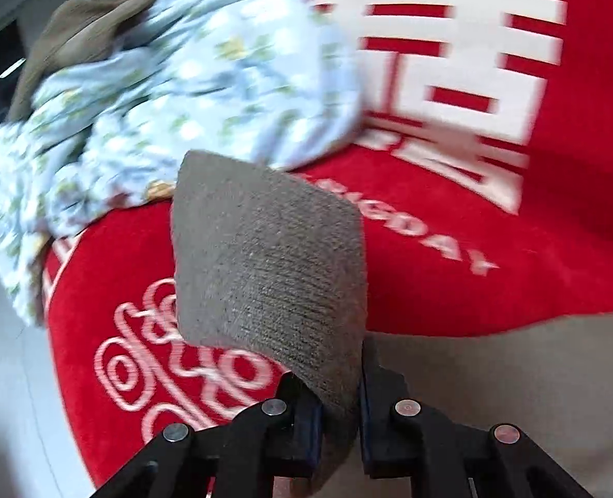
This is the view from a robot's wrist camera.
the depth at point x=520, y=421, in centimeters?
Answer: The camera is 14.1 centimeters from point x=520, y=421.
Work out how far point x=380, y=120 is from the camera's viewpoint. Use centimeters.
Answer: It's roughly 39.5 centimeters from the lens.
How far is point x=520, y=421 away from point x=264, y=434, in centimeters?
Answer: About 17.0 centimeters apart.
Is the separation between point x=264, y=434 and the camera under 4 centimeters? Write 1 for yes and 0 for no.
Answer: 0
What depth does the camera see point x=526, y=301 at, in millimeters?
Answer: 224 millimeters from the camera.
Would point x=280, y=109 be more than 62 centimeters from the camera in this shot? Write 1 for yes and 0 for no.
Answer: 0
